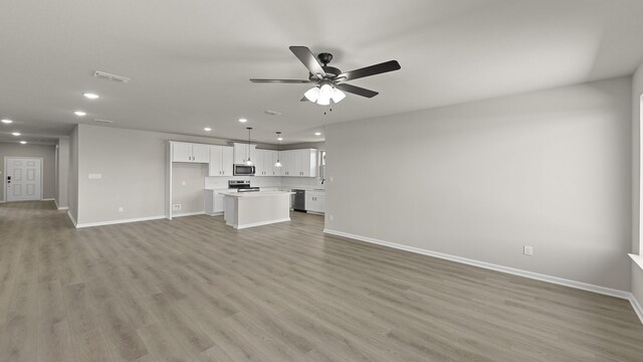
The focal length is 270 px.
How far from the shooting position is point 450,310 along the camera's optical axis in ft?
8.89

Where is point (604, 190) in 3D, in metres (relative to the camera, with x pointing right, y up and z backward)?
(3.28, -0.11, -3.12)

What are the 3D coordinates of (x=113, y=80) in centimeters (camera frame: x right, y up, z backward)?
(-250, 120, -323)

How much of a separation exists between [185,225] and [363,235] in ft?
14.3

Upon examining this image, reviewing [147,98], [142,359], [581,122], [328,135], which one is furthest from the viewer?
[328,135]

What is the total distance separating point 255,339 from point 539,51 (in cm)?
350

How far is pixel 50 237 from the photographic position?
5344mm

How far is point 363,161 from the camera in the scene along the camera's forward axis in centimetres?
538

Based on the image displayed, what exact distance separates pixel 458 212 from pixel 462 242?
46 centimetres

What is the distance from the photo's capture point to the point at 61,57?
2.58 metres

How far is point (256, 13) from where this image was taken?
1.85m

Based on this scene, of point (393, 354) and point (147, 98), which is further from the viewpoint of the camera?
point (147, 98)

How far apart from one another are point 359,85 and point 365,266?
2512mm

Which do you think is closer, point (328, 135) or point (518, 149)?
point (518, 149)

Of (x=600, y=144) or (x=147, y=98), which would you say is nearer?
(x=600, y=144)

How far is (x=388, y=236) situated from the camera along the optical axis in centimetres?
501

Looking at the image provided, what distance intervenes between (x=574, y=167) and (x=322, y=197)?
6.13 m

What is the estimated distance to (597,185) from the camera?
10.3 ft

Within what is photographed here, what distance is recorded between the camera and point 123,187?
6883 millimetres

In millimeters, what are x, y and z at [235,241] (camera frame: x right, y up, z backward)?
(-1660, -1174, -5195)

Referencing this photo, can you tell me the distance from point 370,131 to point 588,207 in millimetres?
3292

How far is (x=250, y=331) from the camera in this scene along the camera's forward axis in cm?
230

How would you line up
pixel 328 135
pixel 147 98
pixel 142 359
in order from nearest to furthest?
1. pixel 142 359
2. pixel 147 98
3. pixel 328 135
